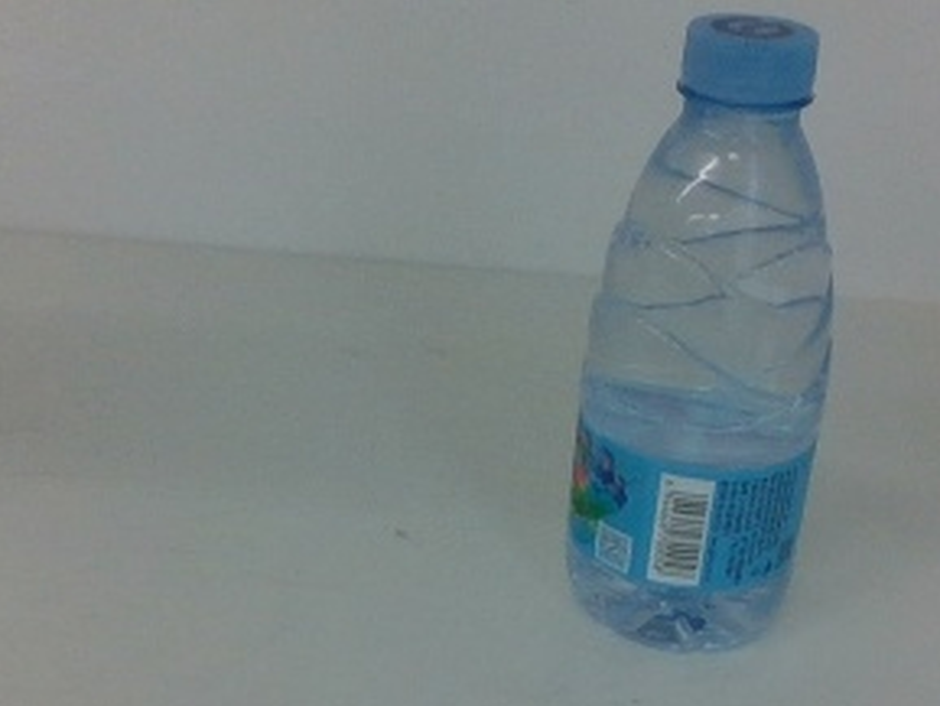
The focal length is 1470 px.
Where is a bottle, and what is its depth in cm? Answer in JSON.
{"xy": [713, 304], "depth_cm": 36.7}
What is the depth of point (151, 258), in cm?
61.9
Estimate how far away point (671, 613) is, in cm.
40.6
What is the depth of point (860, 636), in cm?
43.1
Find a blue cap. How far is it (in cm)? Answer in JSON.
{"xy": [749, 56], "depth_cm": 34.9}
